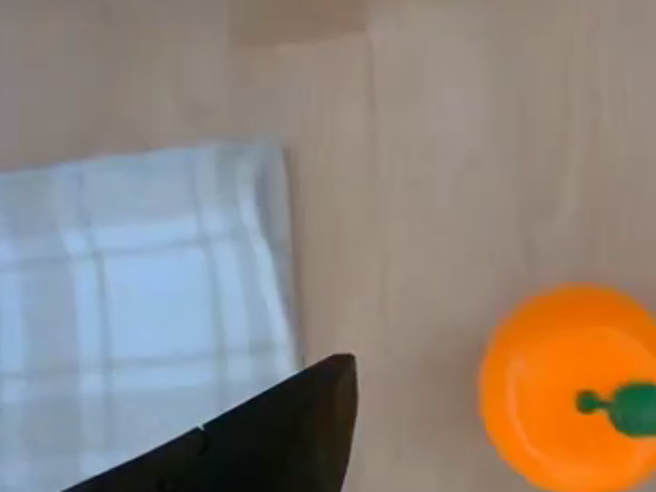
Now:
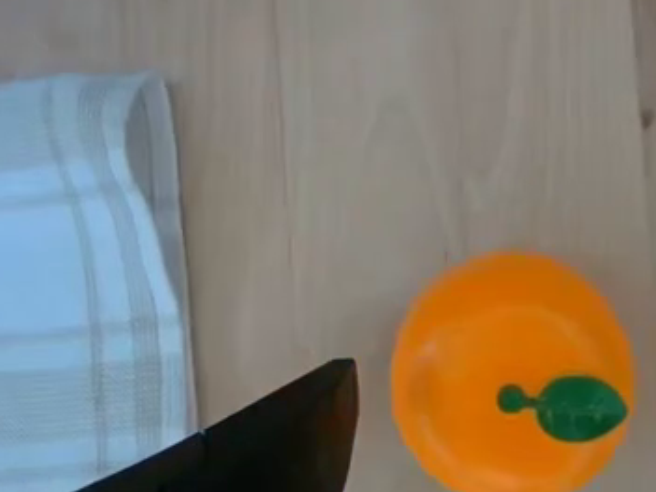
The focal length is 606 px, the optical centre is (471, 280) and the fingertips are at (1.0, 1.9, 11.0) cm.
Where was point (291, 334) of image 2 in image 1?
[385, 355]
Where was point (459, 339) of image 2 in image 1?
[540, 354]
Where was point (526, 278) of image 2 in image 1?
[592, 305]
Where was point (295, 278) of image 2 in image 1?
[387, 308]
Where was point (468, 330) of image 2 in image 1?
[547, 347]
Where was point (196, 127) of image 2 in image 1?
[307, 183]
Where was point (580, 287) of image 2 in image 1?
[638, 311]
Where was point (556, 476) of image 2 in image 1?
[624, 468]
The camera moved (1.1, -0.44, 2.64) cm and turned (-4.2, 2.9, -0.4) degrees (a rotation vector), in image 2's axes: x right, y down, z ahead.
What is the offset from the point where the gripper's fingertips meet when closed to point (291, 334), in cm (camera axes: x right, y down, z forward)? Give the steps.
Match in image 1: (385, 355)
Lens distortion: small
With the camera's turn undone = (385, 355) rotated by (4.2, -2.9, 0.4) degrees = (354, 310)
Parallax in x = 354 − 291 = 63 px
Pixels from centre = 354 − 471 = -117 px
Depth = (focal length × move right − pixels from centre × move ahead) ÷ parallax = (606 × 1.1 − (-117) × 2.64) ÷ 63 = (666.6 − (-308.88)) ÷ 63 = 975.48 ÷ 63 = 15.5 cm
Right of the camera = (x − centre x) × depth ÷ focal length = (291 − 471) × 15.5 ÷ 606 = -4.6 cm
Down from the camera = (y − centre y) × depth ÷ focal length = (334 − 280) × 15.5 ÷ 606 = 1.4 cm
From the fingertips = (right, down, depth) − fingertips = (-4.6, 1.4, 15.5) − (1.0, 1.9, 11.0) = (-5.6, -0.5, 4.5) cm
Between the fingers? no
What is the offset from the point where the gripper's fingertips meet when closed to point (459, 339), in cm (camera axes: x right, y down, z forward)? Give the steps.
Match in image 1: (540, 354)
Lens distortion: small
With the camera's turn undone = (540, 354) rotated by (4.2, -2.9, 0.4) degrees = (508, 309)
Parallax in x = 508 − 459 = 49 px
Pixels from centre = 508 − 471 = 37 px
Depth = (focal length × move right − pixels from centre × move ahead) ÷ parallax = (606 × 1.1 − 37 × 2.64) ÷ 49 = (666.6 − 97.68) ÷ 49 = 568.92 ÷ 49 = 11.6 cm
Right of the camera = (x − centre x) × depth ÷ focal length = (459 − 471) × 11.6 ÷ 606 = -0.2 cm
Down from the camera = (y − centre y) × depth ÷ focal length = (339 − 280) × 11.6 ÷ 606 = 1.1 cm
From the fingertips = (right, down, depth) − fingertips = (-0.2, 1.1, 11.6) − (1.0, 1.9, 11.0) = (-1.2, -0.8, 0.6) cm
Between the fingers? maybe
